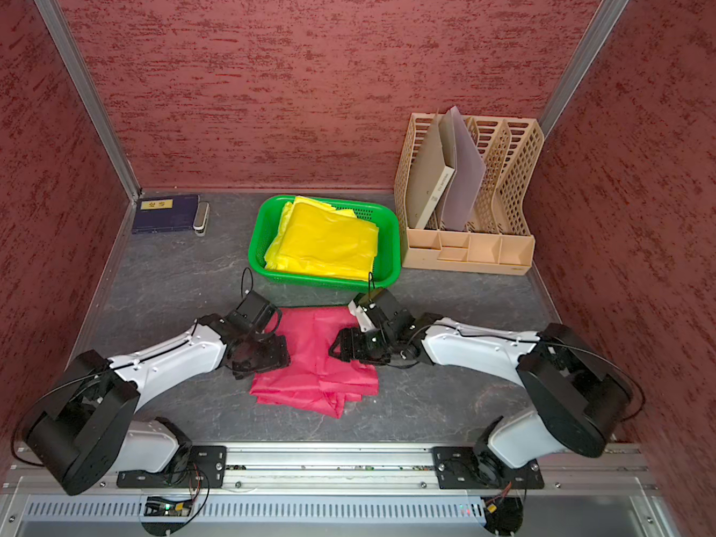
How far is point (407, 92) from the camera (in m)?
0.996
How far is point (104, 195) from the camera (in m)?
1.101
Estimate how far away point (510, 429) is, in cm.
59.9
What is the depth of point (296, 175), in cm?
122.6
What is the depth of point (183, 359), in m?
0.539
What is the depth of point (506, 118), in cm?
103.9
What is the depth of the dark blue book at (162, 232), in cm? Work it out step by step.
Edges: (131, 233), (194, 230)
Real size ≈ 18.1 cm
Size in pixels = √((194 - 131)² + (233 - 230)²) = 63 px
Focal length ≈ 390 px
Depth = focal length × real size / size in pixels = 390 × 18.1 / 63 = 112.0 cm
